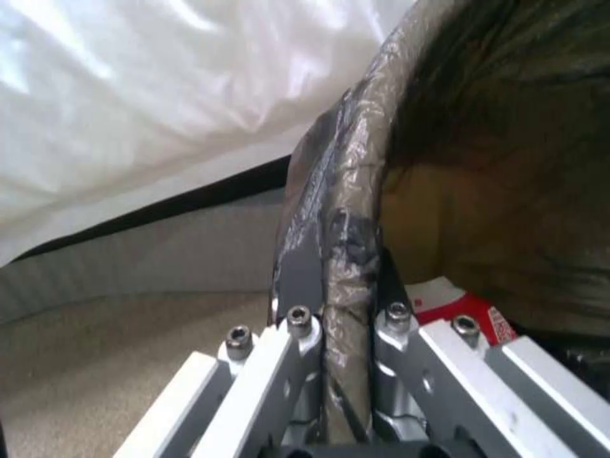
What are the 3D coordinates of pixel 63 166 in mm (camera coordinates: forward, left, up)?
(370, 289, 58)

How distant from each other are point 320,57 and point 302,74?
27 millimetres

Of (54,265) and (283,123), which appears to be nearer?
(283,123)

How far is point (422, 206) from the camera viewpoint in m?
0.251

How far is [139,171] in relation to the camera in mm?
407

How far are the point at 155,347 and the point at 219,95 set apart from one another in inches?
14.60

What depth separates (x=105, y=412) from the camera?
1.632 feet

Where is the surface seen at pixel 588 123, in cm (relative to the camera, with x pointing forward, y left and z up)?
(17.8, -16.5, 4.6)

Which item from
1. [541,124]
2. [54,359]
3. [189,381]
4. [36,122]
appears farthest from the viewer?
[54,359]

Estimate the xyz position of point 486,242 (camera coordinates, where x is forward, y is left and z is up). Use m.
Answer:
(0.256, -0.152, -0.007)

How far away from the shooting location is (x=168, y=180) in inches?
17.28

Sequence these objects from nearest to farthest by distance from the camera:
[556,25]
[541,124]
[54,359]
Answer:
[556,25] → [541,124] → [54,359]

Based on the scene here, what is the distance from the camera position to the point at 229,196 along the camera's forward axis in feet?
1.899

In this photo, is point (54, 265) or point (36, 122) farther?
point (54, 265)

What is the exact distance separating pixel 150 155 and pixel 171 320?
283mm

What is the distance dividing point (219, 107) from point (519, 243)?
33.4 cm

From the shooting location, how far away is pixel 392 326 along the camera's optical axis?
99mm

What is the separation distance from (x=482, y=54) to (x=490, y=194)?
0.339 feet

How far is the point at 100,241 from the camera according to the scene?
0.547m

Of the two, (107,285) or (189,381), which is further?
(107,285)

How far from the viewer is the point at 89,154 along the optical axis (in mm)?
371

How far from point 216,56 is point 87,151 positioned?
0.178m

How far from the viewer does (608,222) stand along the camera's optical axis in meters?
0.197
